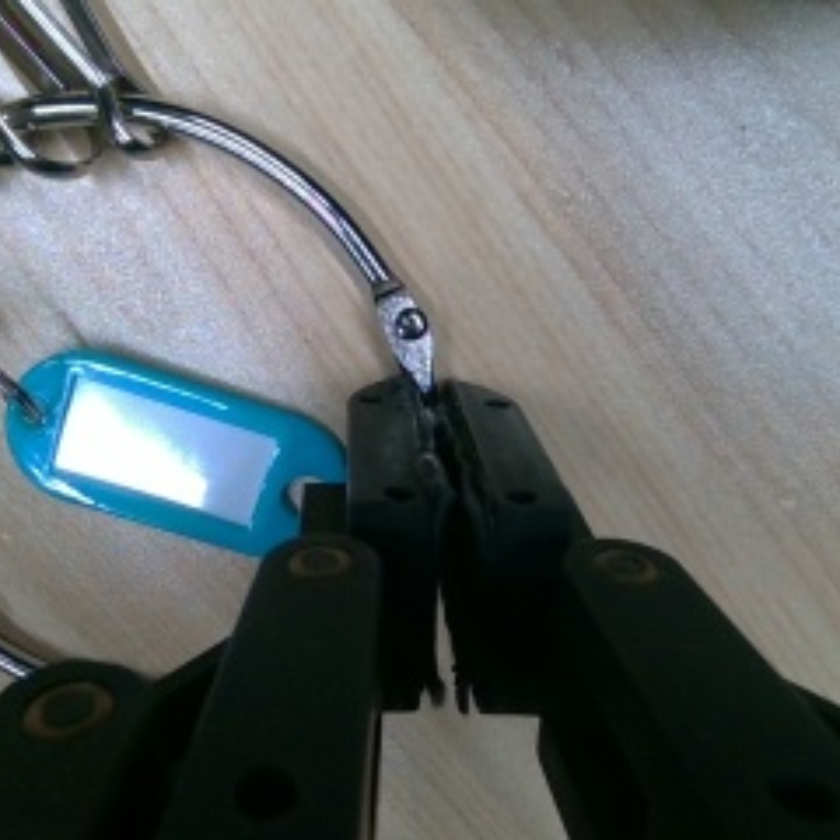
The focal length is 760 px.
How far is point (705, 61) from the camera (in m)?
0.095
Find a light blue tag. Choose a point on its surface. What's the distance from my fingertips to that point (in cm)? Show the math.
Where the fingertips would meet: pixel (423, 464), depth ~ 11.2 cm
Light blue tag: pixel (155, 446), depth ~ 10.8 cm
Forward = object depth - fingertip depth = 10.8 - 11.2 = -0.4 cm
Right of the fingertips ~ -3.8 cm
Down from the fingertips ~ -0.3 cm
Straight-line distance = sqrt(forward**2 + right**2 + down**2) = sqrt((-0.4)**2 + (-3.8)**2 + (-0.3)**2) = 3.8 cm
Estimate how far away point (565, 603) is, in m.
0.070
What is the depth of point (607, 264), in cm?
10.3
